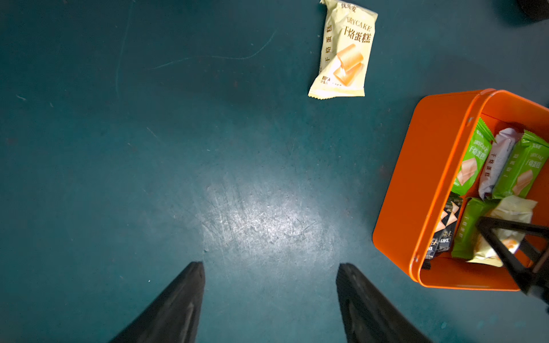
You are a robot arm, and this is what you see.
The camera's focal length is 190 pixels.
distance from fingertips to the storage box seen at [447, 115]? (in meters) I estimate 0.205 m.
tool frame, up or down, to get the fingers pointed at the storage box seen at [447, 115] In the gripper frame, the vertical direction toward the storage box seen at [447, 115] is up.
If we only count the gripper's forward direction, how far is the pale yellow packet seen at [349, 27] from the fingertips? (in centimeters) 13.1 cm from the fingertips.
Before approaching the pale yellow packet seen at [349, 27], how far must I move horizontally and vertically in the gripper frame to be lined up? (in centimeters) The gripper should go 6.5 cm right and 11.3 cm up.
